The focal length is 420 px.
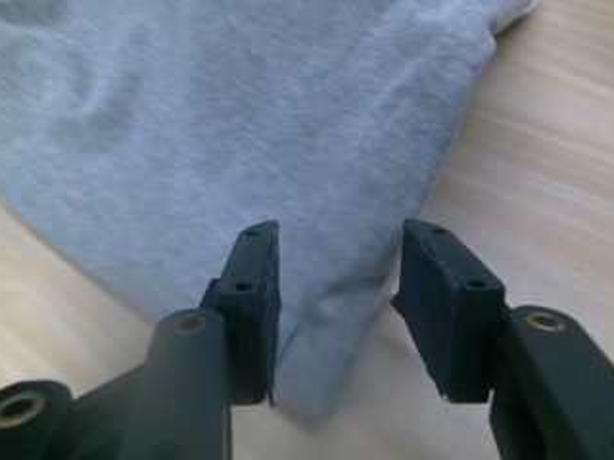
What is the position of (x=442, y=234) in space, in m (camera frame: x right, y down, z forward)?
(0.030, 0.001, 0.093)

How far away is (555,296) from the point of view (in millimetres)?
127

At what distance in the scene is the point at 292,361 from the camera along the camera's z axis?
0.10 m

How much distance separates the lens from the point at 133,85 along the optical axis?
0.541 feet

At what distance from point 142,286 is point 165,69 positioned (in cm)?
8.9

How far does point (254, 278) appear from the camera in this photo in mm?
76

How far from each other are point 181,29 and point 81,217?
0.09 m

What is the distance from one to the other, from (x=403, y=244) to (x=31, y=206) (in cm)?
13.6

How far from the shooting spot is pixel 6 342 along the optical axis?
0.13 metres

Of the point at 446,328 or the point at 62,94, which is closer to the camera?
the point at 446,328

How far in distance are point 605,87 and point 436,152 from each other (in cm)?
8.4

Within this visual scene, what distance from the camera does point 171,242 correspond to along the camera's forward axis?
0.13 meters

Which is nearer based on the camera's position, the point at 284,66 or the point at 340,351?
the point at 340,351

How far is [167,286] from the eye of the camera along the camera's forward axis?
12.0 cm

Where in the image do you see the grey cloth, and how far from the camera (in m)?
(215, 125), 0.155 m

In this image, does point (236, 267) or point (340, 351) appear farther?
point (340, 351)

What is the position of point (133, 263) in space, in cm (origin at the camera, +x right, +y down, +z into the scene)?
(-5.6, 1.1, 13.5)

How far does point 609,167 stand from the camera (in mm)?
143
